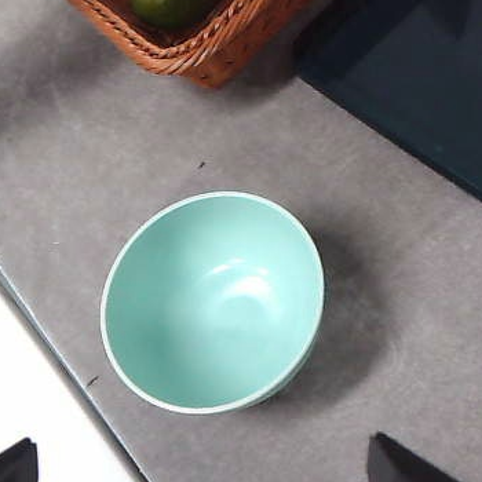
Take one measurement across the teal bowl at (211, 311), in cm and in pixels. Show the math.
Physical span ≈ 11.7 cm
Edge pixels: (102, 302), (322, 302)
Apparent span = 322 - 102 = 220 px
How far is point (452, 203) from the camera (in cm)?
34.4
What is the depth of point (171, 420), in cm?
36.2
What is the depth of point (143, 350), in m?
0.34
